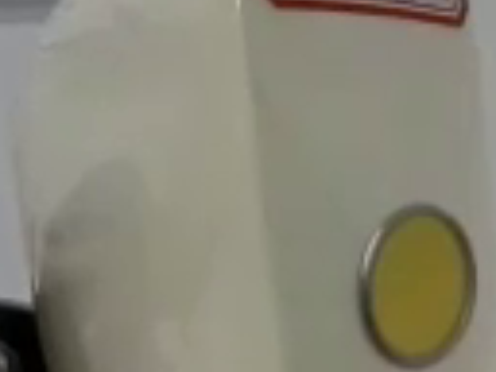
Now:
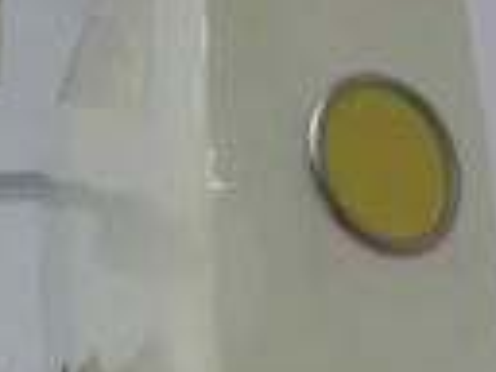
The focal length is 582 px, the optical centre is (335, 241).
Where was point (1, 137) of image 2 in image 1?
out of view
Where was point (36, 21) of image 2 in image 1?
out of view
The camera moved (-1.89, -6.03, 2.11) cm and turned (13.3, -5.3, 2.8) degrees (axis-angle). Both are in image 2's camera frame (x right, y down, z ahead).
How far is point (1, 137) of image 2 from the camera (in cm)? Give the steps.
Match in image 1: out of view, so can't triangulate
Depth by eye ≈ 104.9 cm
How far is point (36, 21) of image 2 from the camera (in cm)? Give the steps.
Match in image 1: out of view, so can't triangulate
Depth by eye ≈ 112.9 cm
